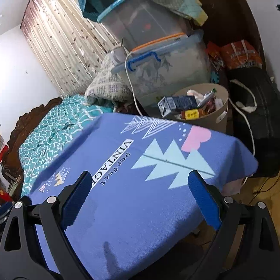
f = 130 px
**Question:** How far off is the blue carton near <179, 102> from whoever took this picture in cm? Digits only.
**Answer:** 34.9

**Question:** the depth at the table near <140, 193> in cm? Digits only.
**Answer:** 22.3

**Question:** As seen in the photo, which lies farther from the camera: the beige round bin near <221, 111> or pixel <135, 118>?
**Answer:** pixel <135, 118>

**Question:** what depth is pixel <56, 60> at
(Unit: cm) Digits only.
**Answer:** 156.5

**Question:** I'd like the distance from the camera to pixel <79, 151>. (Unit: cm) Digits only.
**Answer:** 54.0

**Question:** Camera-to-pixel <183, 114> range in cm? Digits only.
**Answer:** 34.1

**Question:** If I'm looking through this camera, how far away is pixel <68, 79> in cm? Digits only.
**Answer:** 180.6

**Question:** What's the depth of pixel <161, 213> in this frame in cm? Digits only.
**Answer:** 17.7

